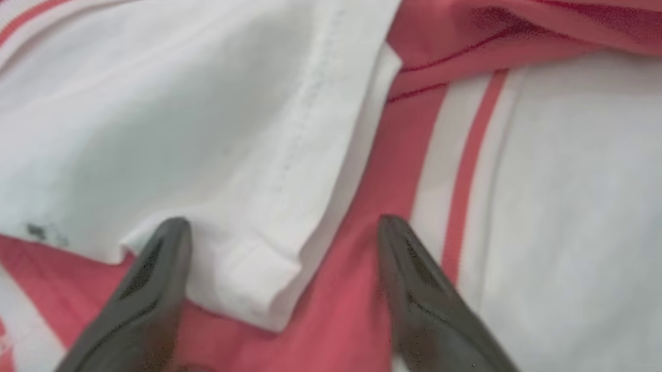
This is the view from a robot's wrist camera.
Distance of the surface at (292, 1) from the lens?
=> The depth is 4.6 in.
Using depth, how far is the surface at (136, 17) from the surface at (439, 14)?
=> Approximately 3.0 in.
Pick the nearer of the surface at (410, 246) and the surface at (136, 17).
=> The nearer one is the surface at (410, 246).
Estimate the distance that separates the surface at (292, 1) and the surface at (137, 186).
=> About 2.3 in, straight-line.
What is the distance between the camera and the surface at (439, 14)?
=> It's about 4.9 in away.
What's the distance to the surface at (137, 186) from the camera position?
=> Depth: 4.0 in.
